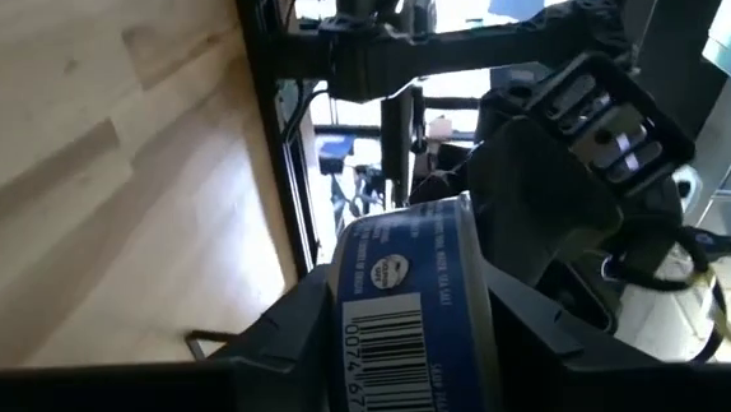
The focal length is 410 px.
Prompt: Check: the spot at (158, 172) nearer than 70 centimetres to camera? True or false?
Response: true

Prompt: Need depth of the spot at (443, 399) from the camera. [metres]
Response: 0.072 metres

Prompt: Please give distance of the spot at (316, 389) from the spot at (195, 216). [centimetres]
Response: 32.7 centimetres

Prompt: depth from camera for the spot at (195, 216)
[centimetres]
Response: 36.4 centimetres

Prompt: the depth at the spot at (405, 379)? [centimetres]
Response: 7.4 centimetres

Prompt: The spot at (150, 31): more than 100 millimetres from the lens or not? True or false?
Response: true

